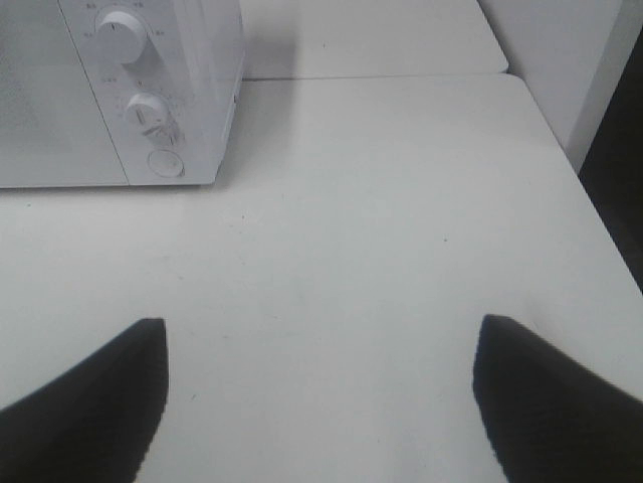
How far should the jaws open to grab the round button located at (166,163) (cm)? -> 3.5 centimeters.
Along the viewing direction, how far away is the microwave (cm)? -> 46.1 centimeters.
